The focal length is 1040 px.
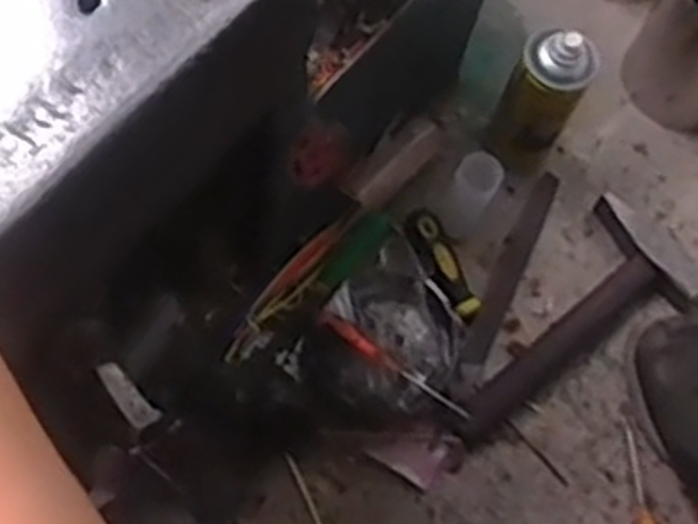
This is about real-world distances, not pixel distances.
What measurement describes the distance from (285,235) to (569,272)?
26.6 cm

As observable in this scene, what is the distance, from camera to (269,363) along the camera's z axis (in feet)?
2.963

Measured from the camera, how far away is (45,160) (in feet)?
1.588

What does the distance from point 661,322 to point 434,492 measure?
247mm

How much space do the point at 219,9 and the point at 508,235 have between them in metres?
0.511

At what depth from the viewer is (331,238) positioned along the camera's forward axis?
0.940m

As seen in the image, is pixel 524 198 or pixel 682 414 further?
pixel 524 198

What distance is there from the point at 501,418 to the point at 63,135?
0.543 metres

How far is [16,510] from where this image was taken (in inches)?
12.94

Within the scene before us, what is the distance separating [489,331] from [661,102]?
34.2cm

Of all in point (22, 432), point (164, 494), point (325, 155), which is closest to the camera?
point (22, 432)

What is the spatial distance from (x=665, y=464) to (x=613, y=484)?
5.0cm

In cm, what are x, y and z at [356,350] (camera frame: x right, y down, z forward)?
(0.5, 7.2, 87.1)

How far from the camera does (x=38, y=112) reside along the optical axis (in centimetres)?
49.4

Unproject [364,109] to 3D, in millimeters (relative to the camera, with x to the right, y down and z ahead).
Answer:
(15, -146, 991)

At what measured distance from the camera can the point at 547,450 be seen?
917 mm

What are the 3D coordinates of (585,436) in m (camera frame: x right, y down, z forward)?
(0.201, 0.147, 0.924)

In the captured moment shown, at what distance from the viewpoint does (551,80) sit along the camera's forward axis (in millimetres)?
880

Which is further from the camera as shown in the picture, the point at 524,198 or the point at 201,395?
the point at 524,198

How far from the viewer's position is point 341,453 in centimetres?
88.3

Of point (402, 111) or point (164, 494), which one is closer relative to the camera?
point (164, 494)

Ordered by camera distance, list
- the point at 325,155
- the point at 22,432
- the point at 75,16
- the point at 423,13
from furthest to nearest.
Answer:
the point at 423,13 → the point at 325,155 → the point at 75,16 → the point at 22,432

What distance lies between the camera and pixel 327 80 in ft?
2.411
